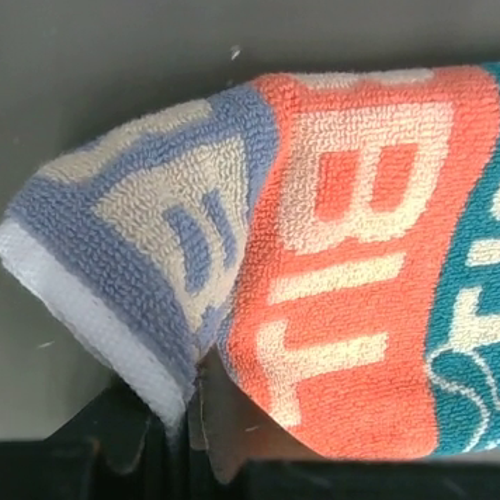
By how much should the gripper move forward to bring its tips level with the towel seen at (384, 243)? about 2.0 centimetres
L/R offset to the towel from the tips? 5.5 centimetres right
